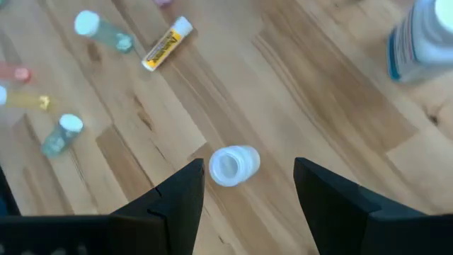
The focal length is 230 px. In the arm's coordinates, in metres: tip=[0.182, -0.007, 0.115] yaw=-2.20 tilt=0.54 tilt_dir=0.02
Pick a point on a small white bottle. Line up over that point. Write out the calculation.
Small white bottle: pixel (235, 159)
Going straight down, the gripper lands at: (286, 153)
Error right in the picture ≈ -0.034 m
Error up in the picture ≈ -0.003 m
Picture right, in the arm's axes = (cos(yaw), sin(yaw)) = (cos(-2.20), sin(-2.20)) = (-0.589, -0.808)
Picture up, in the arm's axes = (-sin(yaw), cos(yaw)) = (0.808, -0.589)
Move = error right × picture right + error up × picture up = -0.034 × (-0.589, -0.808) + (-0.003) × (0.808, -0.589) = (0.018, 0.029) m
New position = tip + move = (0.182, -0.007) + (0.018, 0.029) = (0.200, 0.022) m
Distance to move = √(0.018² + 0.029²) = 0.034 m
Lined up before the move (within 0.02 m)? 0.034 ≥ 0.02, so no
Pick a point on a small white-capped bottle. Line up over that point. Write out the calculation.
Small white-capped bottle: pixel (92, 27)
Going straight down, the gripper lands at: (286, 153)
Error right in the picture ≈ -0.192 m
Error up in the picture ≈ 0.134 m
Picture right, in the arm's axes = (cos(yaw), sin(yaw)) = (cos(-2.20), sin(-2.20)) = (-0.589, -0.808)
Picture up, in the arm's axes = (-sin(yaw), cos(yaw)) = (0.808, -0.589)
Move = error right × picture right + error up × picture up = -0.192 × (-0.589, -0.808) + 0.134 × (0.808, -0.589) = (0.221, 0.076) m
New position = tip + move = (0.182, -0.007) + (0.221, 0.076) = (0.403, 0.069) m
Distance to move = √(0.221² + 0.076²) = 0.234 m
Lined up before the move (within 0.02 m)? 0.234 ≥ 0.02, so no
